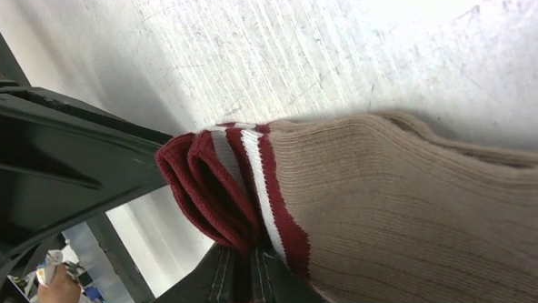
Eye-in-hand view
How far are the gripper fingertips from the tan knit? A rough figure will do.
78 mm
